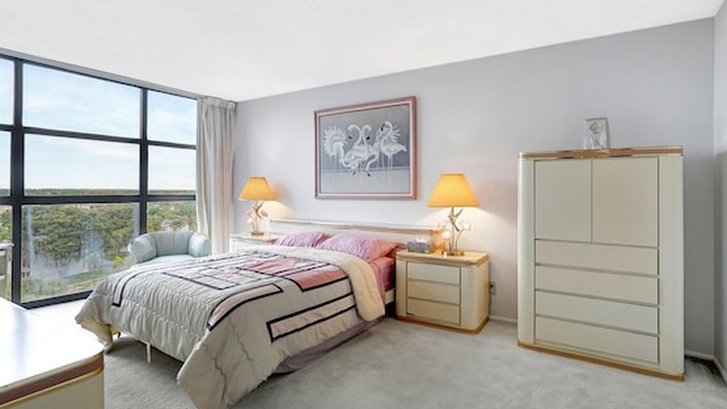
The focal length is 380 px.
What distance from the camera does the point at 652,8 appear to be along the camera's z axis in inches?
105

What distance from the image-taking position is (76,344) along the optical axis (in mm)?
867

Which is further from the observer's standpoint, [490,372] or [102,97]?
[102,97]

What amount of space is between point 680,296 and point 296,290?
2.55 meters

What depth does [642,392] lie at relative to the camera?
2.39 metres

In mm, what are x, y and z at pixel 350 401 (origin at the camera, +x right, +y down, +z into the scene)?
(-77, 1160, 2290)

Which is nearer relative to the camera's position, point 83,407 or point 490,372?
point 83,407

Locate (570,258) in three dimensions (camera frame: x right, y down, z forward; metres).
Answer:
(1.54, 0.40, 2.85)

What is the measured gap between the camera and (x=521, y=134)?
350 centimetres

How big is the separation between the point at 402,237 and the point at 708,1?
2952mm

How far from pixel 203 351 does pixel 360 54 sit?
9.23 feet

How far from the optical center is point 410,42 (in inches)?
130

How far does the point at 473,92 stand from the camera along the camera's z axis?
372 cm

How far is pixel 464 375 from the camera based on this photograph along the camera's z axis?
2593 millimetres

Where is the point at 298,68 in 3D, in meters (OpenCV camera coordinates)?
(-0.70, -1.45, 4.02)

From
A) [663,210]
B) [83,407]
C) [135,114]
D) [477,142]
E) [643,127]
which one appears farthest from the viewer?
[135,114]

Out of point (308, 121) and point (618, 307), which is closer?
point (618, 307)

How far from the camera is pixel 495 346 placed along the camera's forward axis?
306 centimetres

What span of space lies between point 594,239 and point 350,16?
7.93ft

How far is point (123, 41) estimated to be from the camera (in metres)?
3.24

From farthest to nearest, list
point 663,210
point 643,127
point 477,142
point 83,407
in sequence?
1. point 477,142
2. point 643,127
3. point 663,210
4. point 83,407

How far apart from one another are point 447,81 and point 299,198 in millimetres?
2379

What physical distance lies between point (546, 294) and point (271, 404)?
2.11 m
